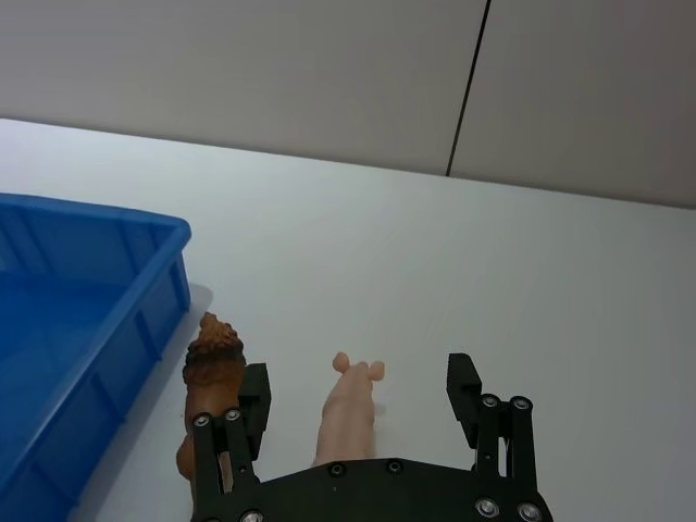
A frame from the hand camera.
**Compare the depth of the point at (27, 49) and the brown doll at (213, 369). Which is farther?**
The point at (27, 49).

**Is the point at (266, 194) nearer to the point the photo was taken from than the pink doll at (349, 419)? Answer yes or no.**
No.

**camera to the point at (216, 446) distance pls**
Approx. 0.142m.

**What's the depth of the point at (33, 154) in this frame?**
Approx. 0.489m.

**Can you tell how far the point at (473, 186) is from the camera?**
Approx. 0.507m.

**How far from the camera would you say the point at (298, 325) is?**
Approx. 0.335m.

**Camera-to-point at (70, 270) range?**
Approx. 0.335m.

